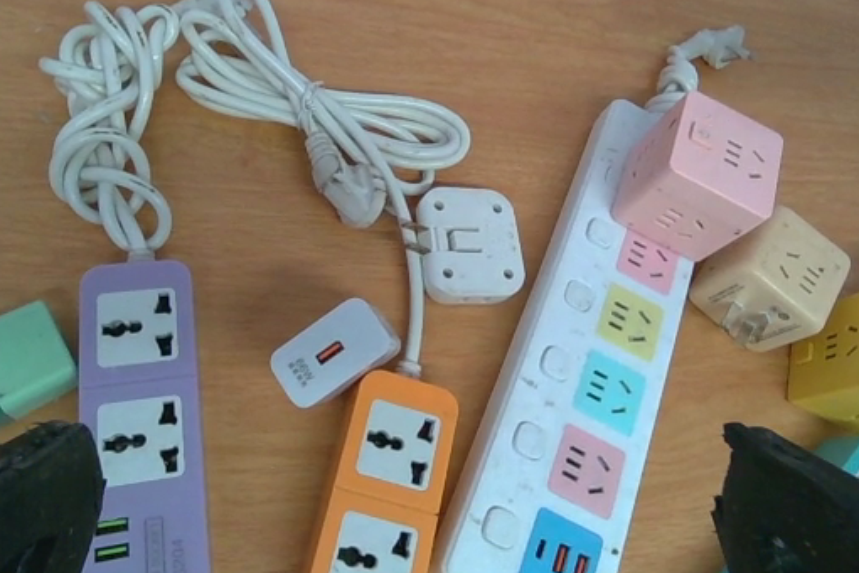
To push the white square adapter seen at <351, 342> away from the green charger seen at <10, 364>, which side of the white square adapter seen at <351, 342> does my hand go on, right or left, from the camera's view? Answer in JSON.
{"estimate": "left"}
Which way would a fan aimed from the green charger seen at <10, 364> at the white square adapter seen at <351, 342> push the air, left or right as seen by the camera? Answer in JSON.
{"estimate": "right"}
